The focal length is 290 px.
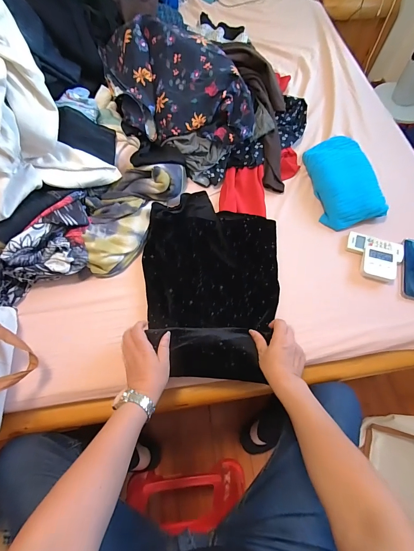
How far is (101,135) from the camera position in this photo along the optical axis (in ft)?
2.357

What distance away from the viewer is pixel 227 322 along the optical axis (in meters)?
0.636

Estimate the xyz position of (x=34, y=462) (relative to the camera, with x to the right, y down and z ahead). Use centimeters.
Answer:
(-35.2, 38.3, 58.2)

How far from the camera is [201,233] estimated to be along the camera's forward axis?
2.409 ft

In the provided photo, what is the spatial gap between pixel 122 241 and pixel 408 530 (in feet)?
2.214

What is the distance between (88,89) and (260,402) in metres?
1.112

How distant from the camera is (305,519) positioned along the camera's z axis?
47.9 centimetres

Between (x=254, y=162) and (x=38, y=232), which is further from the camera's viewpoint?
(x=254, y=162)

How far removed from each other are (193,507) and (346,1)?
6.692ft

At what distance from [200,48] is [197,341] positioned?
752 mm

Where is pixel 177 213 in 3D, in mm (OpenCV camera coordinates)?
(-75, -158, 724)

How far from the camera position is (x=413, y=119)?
1.411 m

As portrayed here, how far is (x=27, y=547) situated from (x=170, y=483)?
63.7 cm

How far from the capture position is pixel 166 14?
91.0 centimetres

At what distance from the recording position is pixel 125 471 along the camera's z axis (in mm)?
420

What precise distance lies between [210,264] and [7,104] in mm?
512

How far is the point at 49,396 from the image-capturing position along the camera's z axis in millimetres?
598

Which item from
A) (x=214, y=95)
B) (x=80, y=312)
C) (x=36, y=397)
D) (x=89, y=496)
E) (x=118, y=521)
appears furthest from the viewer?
(x=214, y=95)

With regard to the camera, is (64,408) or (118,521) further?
(64,408)

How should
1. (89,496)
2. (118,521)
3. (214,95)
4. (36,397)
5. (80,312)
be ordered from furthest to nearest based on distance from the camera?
(214,95)
(80,312)
(36,397)
(118,521)
(89,496)

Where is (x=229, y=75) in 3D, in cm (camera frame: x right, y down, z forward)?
(5.9, -51.8, 73.5)

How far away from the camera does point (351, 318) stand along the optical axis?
684mm

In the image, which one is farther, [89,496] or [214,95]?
[214,95]
